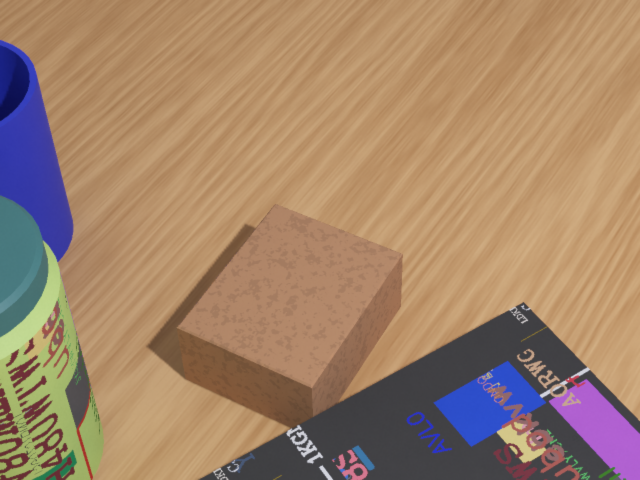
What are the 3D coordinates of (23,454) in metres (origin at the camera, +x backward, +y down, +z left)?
(-0.482, 0.082, 0.113)

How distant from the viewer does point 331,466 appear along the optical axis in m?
0.510

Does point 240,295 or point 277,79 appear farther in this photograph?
point 277,79

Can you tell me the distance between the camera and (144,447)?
54.7cm

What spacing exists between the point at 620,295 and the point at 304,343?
6.38 inches

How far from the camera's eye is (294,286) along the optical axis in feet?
1.820

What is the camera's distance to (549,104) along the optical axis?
68.7cm

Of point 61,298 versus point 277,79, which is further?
point 277,79

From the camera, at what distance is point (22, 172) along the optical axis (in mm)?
567

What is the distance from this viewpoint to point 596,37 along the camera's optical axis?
72.4cm

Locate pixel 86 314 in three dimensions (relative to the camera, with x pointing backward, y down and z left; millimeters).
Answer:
(-597, 35, 110)

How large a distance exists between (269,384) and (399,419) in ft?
0.186

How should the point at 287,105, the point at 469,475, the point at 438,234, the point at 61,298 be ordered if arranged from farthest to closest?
the point at 287,105 > the point at 438,234 > the point at 469,475 > the point at 61,298

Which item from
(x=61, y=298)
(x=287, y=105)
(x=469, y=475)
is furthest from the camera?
(x=287, y=105)

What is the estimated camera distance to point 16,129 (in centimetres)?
55.0

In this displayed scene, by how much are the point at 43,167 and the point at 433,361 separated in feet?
0.650

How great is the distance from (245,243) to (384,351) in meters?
0.080

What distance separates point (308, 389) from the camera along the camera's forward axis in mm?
521

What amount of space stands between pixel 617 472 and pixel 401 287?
13.4 cm

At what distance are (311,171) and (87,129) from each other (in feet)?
0.413

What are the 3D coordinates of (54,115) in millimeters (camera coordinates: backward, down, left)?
(-691, -68, 145)

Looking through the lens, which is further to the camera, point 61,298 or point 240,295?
point 240,295

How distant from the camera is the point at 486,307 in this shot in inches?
23.39
